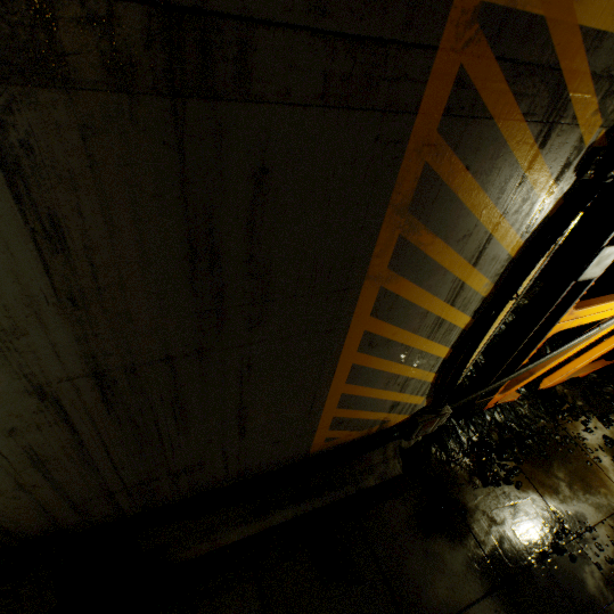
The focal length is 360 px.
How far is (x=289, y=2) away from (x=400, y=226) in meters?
1.39

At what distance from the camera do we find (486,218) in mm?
2792

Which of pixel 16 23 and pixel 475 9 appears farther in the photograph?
pixel 475 9

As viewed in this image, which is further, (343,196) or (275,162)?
(343,196)

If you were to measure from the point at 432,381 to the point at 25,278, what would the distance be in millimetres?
4150

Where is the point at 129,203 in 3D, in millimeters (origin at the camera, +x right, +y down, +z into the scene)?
(-818, -475, 1749)

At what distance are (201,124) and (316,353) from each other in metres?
1.99

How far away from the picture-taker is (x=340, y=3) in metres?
1.54

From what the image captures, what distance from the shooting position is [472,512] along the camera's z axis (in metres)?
5.22

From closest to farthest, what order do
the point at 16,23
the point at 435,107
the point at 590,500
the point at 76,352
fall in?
the point at 16,23, the point at 435,107, the point at 76,352, the point at 590,500

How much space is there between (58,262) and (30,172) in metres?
0.43

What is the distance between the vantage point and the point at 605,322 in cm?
551

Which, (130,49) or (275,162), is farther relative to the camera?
(275,162)

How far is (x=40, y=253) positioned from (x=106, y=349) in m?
0.72

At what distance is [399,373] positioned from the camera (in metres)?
4.01

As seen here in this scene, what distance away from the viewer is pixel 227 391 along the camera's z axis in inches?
119

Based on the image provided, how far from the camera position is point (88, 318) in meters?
2.07

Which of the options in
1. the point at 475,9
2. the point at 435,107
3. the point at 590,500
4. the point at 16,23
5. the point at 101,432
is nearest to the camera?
the point at 16,23

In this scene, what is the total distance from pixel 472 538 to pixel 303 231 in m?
5.21

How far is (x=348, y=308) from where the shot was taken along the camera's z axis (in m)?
2.88

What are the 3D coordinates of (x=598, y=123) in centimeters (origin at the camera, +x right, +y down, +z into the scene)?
(206, -129, 256)

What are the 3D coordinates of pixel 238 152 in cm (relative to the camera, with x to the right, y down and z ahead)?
(-32, -73, 178)

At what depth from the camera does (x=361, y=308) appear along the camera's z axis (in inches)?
116
